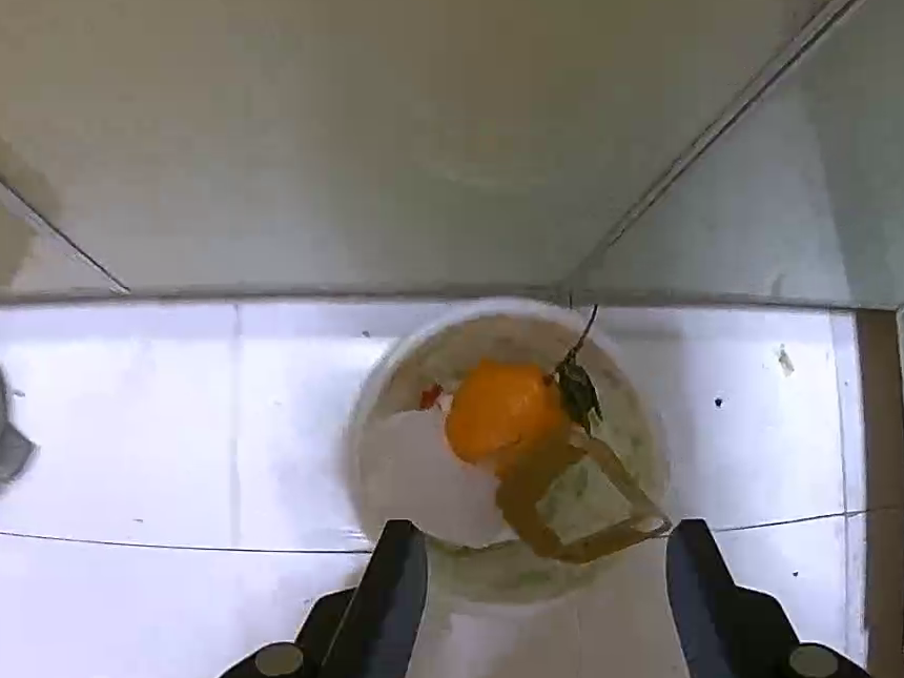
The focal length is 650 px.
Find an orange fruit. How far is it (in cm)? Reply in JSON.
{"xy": [502, 412], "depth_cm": 38.0}
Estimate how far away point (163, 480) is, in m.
0.45
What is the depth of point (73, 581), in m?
0.42
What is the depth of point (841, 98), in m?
0.23
